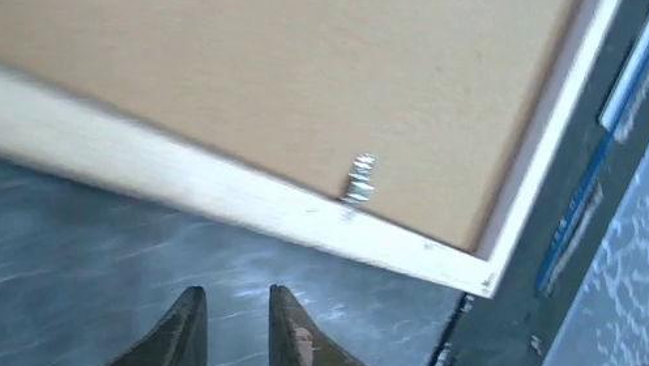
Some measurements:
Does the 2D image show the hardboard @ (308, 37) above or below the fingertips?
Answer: above
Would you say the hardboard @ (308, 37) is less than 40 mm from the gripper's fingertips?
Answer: no
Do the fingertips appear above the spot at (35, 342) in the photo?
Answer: yes
